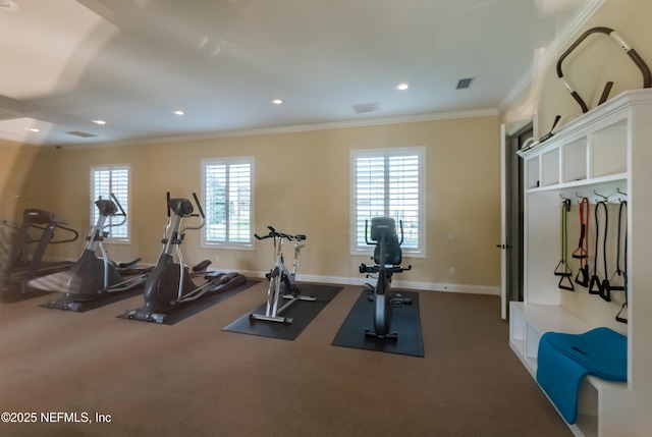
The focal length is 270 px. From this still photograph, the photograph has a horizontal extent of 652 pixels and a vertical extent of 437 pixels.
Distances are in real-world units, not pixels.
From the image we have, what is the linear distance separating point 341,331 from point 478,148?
343cm

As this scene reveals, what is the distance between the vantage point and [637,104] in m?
1.33

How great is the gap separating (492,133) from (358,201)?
2.30 meters

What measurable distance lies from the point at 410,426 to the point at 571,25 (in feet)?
10.6

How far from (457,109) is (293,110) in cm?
249

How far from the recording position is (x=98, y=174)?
314 centimetres

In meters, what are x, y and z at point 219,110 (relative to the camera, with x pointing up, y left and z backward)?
(1.65, 1.63, -4.20)

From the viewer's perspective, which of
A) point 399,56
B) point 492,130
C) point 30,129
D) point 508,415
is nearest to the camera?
point 508,415

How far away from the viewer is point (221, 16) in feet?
6.96

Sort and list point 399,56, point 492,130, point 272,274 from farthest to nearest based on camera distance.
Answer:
point 492,130 > point 272,274 > point 399,56

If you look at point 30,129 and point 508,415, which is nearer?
point 508,415

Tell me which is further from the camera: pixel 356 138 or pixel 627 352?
pixel 356 138

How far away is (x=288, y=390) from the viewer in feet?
6.56

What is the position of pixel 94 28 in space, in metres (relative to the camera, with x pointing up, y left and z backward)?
(1.57, 1.91, -2.26)

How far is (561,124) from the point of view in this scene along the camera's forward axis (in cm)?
229

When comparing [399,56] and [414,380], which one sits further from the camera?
[399,56]

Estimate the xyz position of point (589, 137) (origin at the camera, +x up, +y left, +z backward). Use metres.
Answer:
(0.51, -1.66, -1.73)

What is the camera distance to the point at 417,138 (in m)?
4.49

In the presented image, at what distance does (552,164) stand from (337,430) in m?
2.66

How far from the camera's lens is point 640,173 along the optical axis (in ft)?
4.37

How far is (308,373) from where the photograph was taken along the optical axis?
2.21m

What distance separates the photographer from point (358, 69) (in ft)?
9.68

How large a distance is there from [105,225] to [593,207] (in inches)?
213
